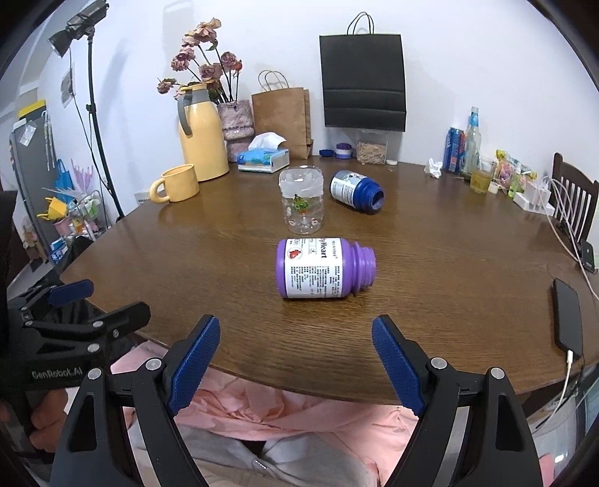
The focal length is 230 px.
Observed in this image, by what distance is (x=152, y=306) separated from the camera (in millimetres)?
257

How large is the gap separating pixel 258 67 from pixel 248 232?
0.72 meters

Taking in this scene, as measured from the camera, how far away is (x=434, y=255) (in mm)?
305

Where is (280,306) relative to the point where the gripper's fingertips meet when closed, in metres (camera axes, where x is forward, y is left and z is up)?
(0.123, 0.018, -0.023)

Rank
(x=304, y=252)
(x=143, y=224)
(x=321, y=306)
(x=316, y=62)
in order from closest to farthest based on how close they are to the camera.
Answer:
(x=304, y=252) → (x=321, y=306) → (x=143, y=224) → (x=316, y=62)

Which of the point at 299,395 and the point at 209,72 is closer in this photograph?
the point at 299,395

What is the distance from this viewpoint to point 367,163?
0.71 meters

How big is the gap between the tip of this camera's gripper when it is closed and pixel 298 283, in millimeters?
97

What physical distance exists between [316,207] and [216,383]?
27.1cm

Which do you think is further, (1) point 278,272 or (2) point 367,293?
(2) point 367,293

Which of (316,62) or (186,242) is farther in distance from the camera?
(316,62)

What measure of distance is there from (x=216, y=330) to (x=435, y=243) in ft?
1.16

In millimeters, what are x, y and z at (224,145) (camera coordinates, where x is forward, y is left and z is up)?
(661, 234, 350)

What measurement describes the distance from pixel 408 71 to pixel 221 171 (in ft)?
2.42

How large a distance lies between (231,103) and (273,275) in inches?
27.75

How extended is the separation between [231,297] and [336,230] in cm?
20.1

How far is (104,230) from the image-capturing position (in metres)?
1.44

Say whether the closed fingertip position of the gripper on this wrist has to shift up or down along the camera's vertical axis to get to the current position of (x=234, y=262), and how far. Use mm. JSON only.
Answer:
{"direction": "up", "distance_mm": 24}

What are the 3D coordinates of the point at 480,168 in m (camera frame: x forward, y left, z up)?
(0.518, -0.581, 0.272)

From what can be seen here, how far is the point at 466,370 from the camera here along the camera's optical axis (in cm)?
15.9

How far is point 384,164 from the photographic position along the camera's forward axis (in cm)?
70.1

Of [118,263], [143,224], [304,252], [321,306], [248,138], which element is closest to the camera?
[304,252]

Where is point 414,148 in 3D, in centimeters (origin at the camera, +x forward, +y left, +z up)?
(70.6, -43.7, 38.8)

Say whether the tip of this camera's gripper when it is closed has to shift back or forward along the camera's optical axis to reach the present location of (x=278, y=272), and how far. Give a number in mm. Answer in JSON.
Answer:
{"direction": "forward", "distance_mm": 99}

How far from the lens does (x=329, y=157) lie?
780mm

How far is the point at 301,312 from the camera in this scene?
9.61 inches

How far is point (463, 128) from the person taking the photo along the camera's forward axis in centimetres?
58.6
